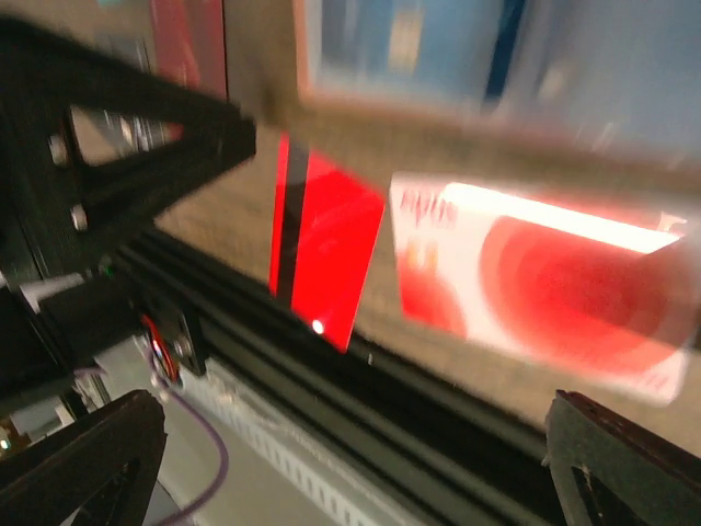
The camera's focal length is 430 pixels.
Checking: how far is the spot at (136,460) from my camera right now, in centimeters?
8.4

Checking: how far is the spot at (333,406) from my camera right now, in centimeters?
22.8

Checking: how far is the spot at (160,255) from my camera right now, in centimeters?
31.5

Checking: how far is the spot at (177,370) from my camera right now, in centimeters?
37.3

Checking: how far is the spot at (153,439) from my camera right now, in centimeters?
9.1

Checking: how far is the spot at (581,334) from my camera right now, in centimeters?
11.9

